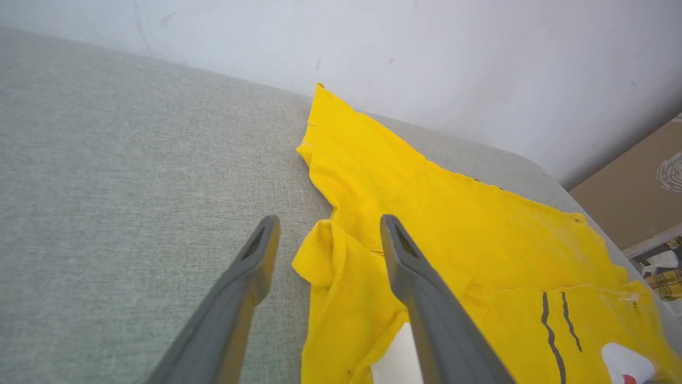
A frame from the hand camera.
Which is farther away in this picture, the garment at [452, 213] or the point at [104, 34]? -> Of the pair the garment at [452, 213] and the point at [104, 34], the one farther out is the point at [104, 34].
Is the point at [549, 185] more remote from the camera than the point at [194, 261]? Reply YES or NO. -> YES.
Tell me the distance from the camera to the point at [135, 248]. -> Measured from the camera, the point at [135, 248] is 13.4 cm away.
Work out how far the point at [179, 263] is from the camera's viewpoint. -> Measured from the camera, the point at [179, 263] is 13.7 cm away.
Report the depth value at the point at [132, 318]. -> The point at [132, 318] appears at a camera distance of 11.5 cm.
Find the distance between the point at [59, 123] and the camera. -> The point at [59, 123] has a depth from the camera of 16.9 cm.
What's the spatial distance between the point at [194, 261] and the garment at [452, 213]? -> Taking depth into account, the point at [194, 261] and the garment at [452, 213] are 22.7 cm apart.
